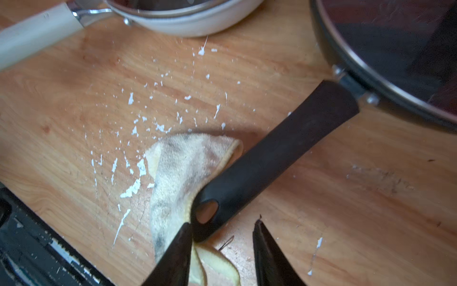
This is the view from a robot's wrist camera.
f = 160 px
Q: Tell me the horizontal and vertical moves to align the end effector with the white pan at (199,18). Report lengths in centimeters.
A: About 3.1cm left and 12.2cm up.
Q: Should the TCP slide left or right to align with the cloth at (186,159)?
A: left
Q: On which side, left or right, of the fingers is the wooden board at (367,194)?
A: Should be right.
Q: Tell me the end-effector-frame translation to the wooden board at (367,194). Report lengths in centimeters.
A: It's 16.9cm right, 5.1cm down and 8.1cm forward in the gripper's frame.
